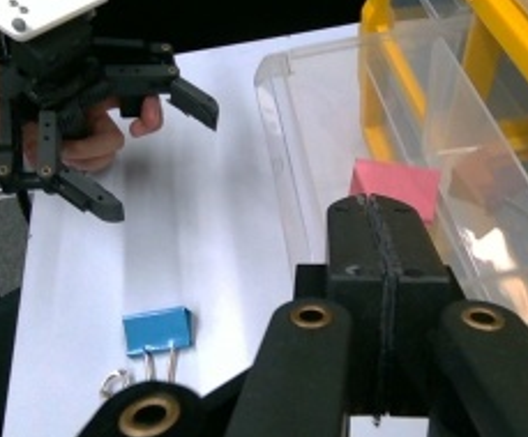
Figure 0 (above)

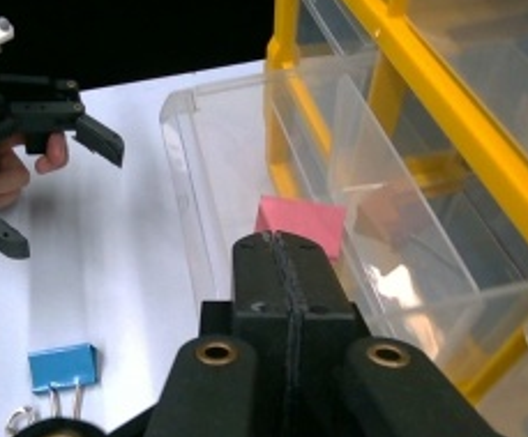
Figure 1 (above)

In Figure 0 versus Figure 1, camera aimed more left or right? left
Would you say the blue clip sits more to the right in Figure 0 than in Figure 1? yes
